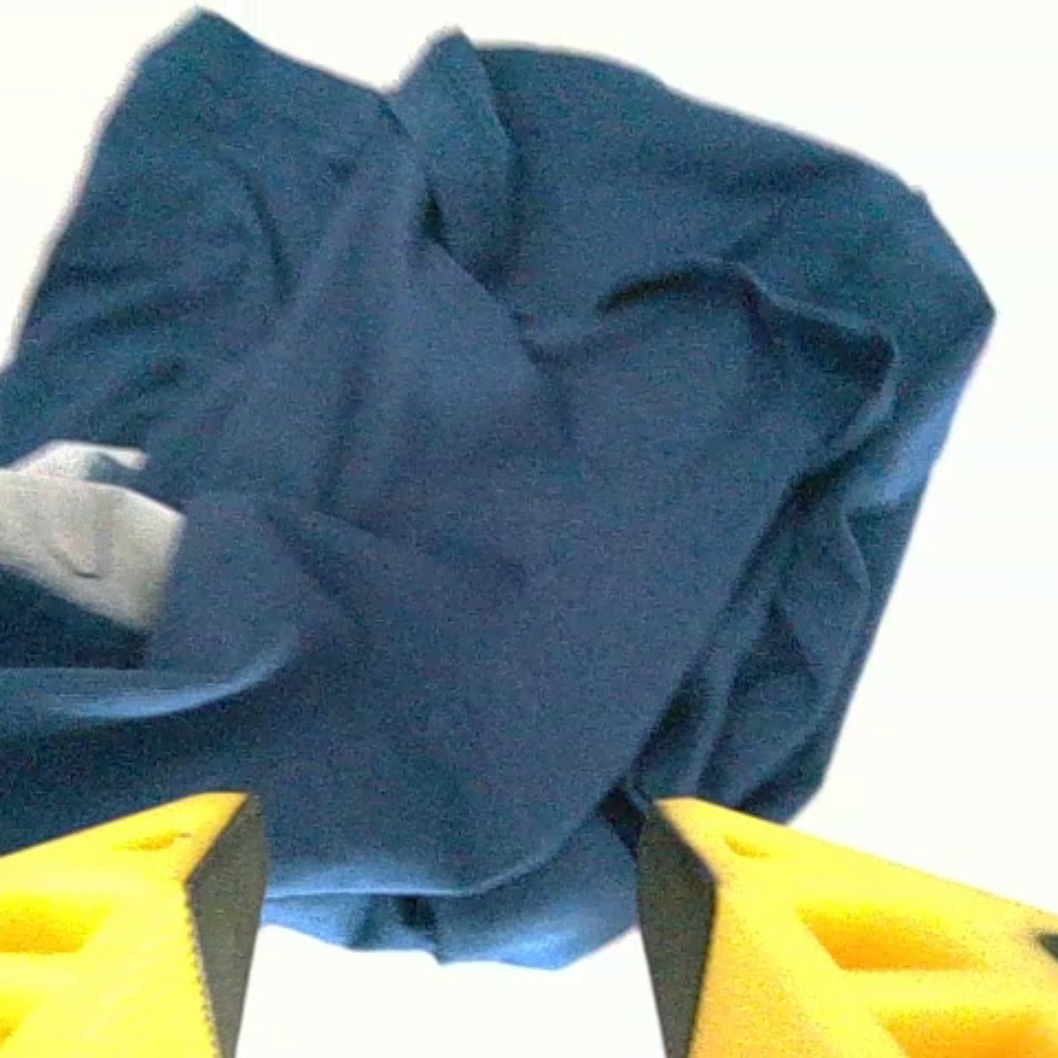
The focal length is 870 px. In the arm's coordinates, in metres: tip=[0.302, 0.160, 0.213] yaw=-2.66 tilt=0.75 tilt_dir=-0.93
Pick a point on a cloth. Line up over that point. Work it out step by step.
Cloth: at (534, 375)
Spot straight below the gripper: (533, 794)
Offset right in the picture ~ 0.003 m
Offset up in the picture ~ 0.136 m
Picture right, in the arm's axes = (cos(yaw), sin(yaw)) = (cos(-2.66), sin(-2.66)) = (-0.886, -0.463)
Picture up, in the arm's axes = (-sin(yaw), cos(yaw)) = (0.463, -0.886)
Move = offset right * picture right + offset up * picture up = 0.003 * (-0.886, -0.463) + 0.136 * (0.463, -0.886) = (0.060, -0.122) m
New position = tip + move = (0.302, 0.160) + (0.060, -0.122) = (0.362, 0.038) m
Distance to move = sqrt(0.060**2 + (-0.122)**2) = 0.136 m
Already lined up (within 0.02 m)? 0.136 >= 0.02, so no
